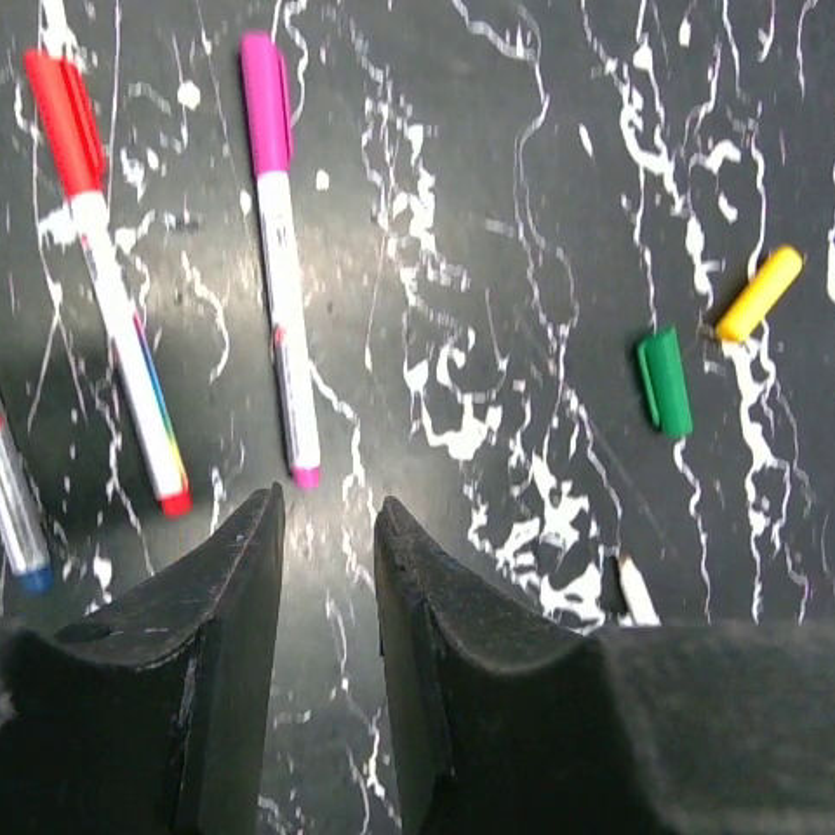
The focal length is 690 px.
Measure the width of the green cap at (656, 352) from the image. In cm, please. Somewhere near 1.5 centimetres.
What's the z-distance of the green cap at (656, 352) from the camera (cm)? Around 25.6 centimetres.
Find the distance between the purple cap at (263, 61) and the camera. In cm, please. Roughly 20.5 centimetres from the viewpoint.
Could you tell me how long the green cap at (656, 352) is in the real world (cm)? 4.2 centimetres.
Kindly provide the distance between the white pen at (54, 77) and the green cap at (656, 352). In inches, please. Roughly 8.8 inches.
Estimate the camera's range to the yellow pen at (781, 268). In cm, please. The depth is 26.6 centimetres.
